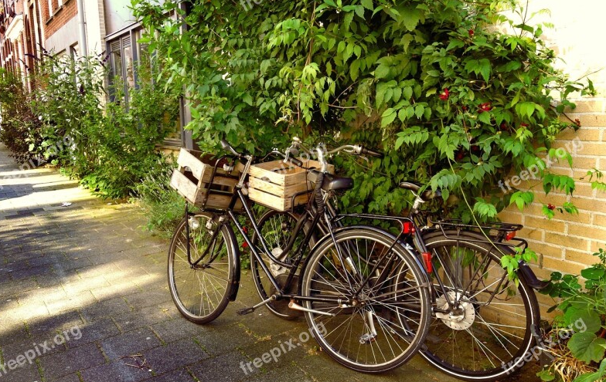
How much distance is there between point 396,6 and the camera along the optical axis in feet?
8.82

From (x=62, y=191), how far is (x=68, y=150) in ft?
2.79

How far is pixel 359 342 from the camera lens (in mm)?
3055

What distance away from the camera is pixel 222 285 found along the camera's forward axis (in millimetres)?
4061

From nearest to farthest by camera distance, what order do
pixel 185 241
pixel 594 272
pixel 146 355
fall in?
pixel 594 272, pixel 146 355, pixel 185 241

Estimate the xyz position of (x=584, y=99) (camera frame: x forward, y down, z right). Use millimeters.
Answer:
(2752, -520, 1607)

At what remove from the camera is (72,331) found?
350cm

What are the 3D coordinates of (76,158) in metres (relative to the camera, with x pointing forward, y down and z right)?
(9.54, -0.65, -4.51)

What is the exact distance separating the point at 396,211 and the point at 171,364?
1.82m

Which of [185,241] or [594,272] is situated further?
[185,241]

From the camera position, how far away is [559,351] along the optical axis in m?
2.45

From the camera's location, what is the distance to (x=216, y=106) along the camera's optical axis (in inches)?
135

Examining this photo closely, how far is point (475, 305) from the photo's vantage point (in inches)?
116

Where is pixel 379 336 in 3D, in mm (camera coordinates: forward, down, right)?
(3361, 1016, 538)

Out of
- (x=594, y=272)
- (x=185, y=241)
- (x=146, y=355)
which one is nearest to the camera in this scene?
(x=594, y=272)

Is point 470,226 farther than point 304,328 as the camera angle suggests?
No

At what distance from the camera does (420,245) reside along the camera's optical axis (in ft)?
9.29

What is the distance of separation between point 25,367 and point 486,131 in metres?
3.18

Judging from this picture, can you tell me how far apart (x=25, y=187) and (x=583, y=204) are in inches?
411

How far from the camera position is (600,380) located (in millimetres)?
2158

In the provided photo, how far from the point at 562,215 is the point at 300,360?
1.86 meters

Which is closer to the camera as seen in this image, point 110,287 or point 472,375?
point 472,375

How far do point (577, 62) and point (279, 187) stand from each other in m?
1.90
